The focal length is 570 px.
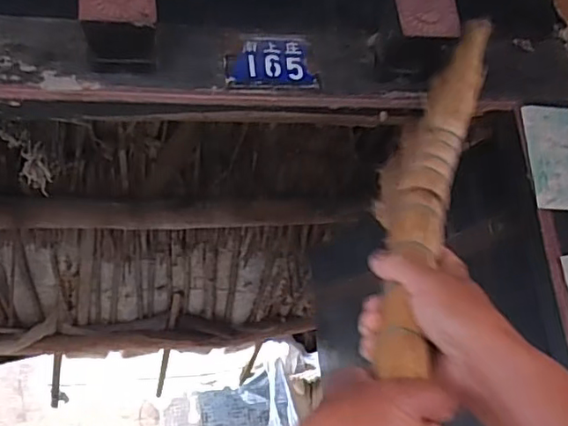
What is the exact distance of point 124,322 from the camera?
90.45 inches

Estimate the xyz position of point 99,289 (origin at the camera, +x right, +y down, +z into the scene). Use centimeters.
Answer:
(-67.2, 27.7, 203.5)

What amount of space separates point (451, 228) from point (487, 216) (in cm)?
8.6

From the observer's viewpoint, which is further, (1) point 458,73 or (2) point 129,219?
(2) point 129,219

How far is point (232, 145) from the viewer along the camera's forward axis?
5.126ft

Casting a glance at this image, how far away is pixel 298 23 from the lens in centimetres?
68.3

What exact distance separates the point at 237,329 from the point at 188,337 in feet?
0.690

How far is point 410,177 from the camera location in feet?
1.658

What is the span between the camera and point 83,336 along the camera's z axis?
2.269 metres

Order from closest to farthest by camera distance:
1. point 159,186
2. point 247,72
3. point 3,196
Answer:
point 247,72, point 3,196, point 159,186

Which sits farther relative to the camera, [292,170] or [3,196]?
[292,170]

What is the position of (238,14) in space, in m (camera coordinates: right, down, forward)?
(-0.055, -0.235, 0.673)

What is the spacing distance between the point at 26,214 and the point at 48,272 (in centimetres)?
38.8

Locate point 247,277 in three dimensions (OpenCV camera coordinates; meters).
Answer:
(-0.136, 0.243, 2.130)

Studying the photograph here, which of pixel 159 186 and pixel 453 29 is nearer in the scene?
pixel 453 29

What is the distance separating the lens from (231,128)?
1533 millimetres

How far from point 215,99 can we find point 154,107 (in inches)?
2.64

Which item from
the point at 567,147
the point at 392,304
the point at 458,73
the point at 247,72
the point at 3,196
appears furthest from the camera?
the point at 3,196

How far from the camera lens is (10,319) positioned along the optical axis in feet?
6.766

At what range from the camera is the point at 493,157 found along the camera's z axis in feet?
2.517

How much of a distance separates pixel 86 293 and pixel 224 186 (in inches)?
30.29

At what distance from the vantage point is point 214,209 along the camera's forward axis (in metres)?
1.708

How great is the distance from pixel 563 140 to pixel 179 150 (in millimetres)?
1059
